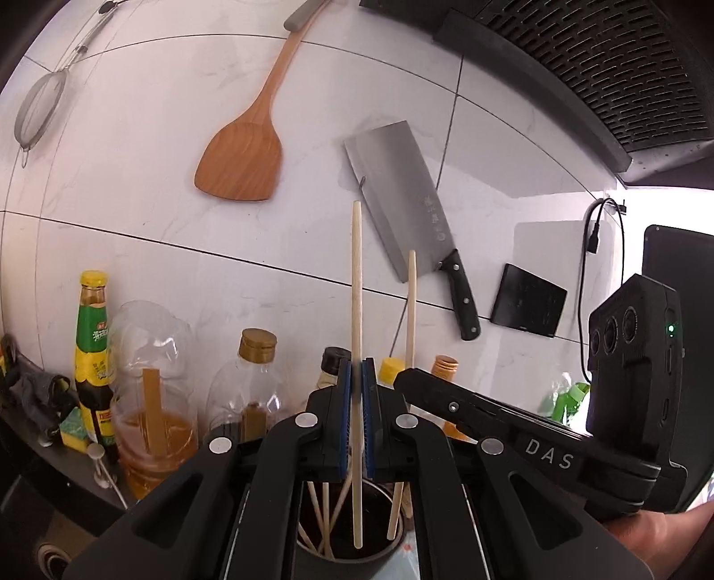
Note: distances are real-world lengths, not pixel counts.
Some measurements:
Next, the distance between the point at column 378, row 232 and the point at column 259, row 118. A rough figure will do. -> 19 cm
Of the two, the point at column 378, row 232 and the point at column 559, row 267, which one is farther back? -> the point at column 559, row 267
What's the distance from my viewpoint to the point at column 295, row 267? A rough figure will do. -> 30 cm
